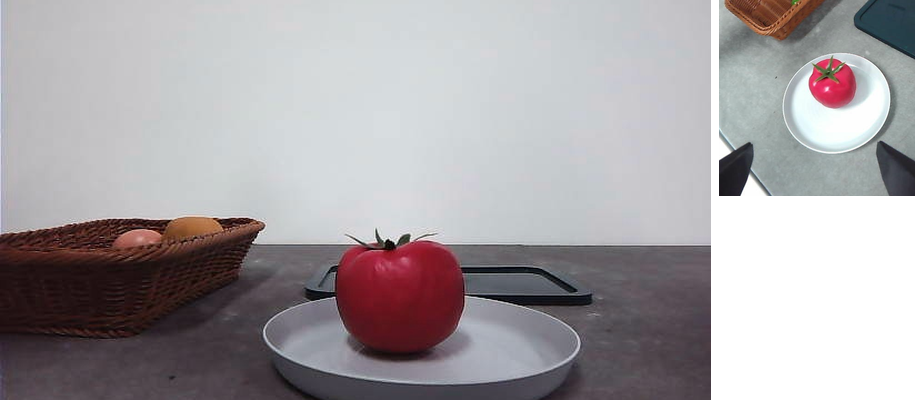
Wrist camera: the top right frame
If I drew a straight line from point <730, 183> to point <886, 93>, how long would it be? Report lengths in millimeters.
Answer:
Measured in 3D, the distance from point <730, 183> to point <886, 93> is 293 millimeters.
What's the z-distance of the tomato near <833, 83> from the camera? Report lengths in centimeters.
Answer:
The tomato near <833, 83> is at a depth of 31.5 centimeters.
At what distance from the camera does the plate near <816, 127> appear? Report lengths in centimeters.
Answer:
From where the picture was taken, the plate near <816, 127> is about 36.1 centimeters away.
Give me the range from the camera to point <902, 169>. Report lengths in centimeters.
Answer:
The distance from the camera to point <902, 169> is 9.2 centimeters.
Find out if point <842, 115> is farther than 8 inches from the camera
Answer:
Yes
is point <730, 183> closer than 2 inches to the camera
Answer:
No
